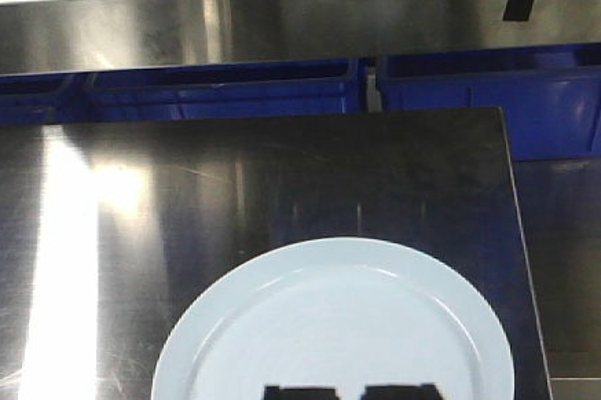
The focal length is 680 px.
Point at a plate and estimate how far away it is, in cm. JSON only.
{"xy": [348, 314], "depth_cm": 39.7}
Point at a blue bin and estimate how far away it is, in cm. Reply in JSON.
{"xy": [596, 99], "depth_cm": 104.0}
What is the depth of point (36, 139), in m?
0.56
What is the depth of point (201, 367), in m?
0.38
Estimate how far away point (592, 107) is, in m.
1.05
